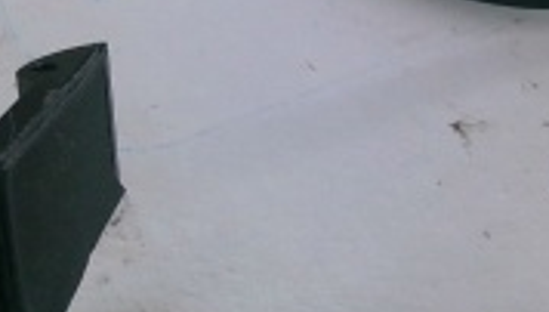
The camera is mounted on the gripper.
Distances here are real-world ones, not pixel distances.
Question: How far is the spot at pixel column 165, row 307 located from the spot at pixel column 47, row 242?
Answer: Around 4.0 inches

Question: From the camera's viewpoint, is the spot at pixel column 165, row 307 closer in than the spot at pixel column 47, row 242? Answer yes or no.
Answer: No

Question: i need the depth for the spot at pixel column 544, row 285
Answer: Around 7.5 inches

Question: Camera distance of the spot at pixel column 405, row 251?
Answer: Around 7.7 inches

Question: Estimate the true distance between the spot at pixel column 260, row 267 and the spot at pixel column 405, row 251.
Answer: Around 1.6 inches

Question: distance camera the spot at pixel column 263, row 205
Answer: Around 8.1 inches

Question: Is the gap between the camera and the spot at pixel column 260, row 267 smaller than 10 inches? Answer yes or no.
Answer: Yes

